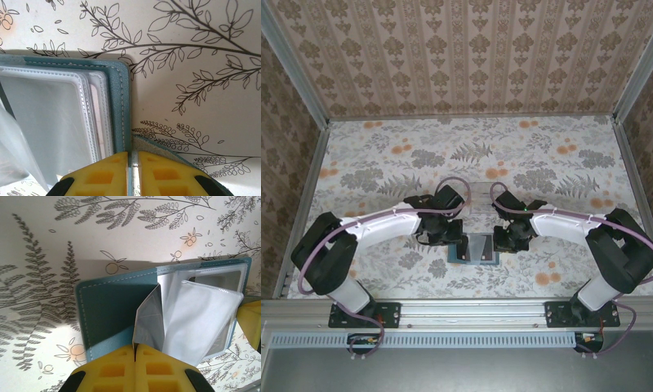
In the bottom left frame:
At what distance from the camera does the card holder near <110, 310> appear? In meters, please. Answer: 0.108
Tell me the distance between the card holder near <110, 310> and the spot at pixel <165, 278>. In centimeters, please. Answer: 4.8
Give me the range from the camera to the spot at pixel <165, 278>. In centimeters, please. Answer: 12.1
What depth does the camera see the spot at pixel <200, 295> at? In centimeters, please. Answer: 11.7
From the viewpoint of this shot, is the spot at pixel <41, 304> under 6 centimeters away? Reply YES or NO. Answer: NO
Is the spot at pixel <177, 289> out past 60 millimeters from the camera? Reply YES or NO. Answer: YES
